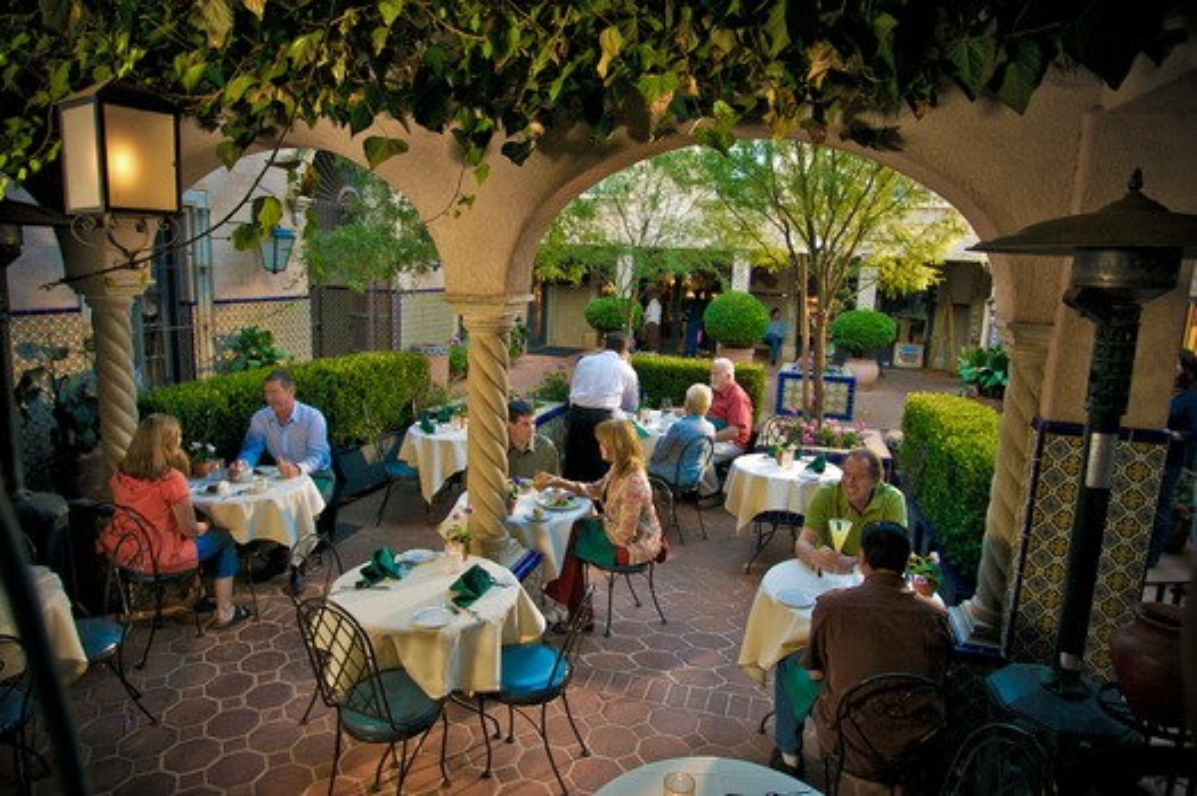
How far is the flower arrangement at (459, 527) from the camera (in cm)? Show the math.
Opposite edges: (465, 507), (464, 551)
Physical size ~ 26.9 cm
Apparent size = sqrt((465 - 464)**2 + (551 - 507)**2) = 44 px
Focal length ~ 790 px
Distance from the camera = focal length * physical size / apparent size = 790 * 26.9 / 44 = 483.0 cm
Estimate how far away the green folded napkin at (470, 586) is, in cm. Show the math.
Opposite edges: (453, 604), (487, 570)
Physical size ~ 26.5 cm
Apparent size = sqrt((487 - 453)**2 + (604 - 570)**2) = 48 px
Distance from the camera = focal length * physical size / apparent size = 790 * 26.5 / 48 = 436.1 cm
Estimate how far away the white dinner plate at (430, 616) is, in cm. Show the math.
Opposite edges: (412, 619), (453, 615)
Physical size ~ 21.8 cm
Apparent size = sqrt((453 - 412)**2 + (619 - 615)**2) = 41 px
Distance from the camera = focal length * physical size / apparent size = 790 * 21.8 / 41 = 420.0 cm
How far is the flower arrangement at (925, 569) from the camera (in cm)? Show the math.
Opposite edges: (905, 570), (941, 570)
Physical size ~ 18.9 cm
Apparent size = 941 - 905 = 36 px
Distance from the camera = focal length * physical size / apparent size = 790 * 18.9 / 36 = 414.7 cm
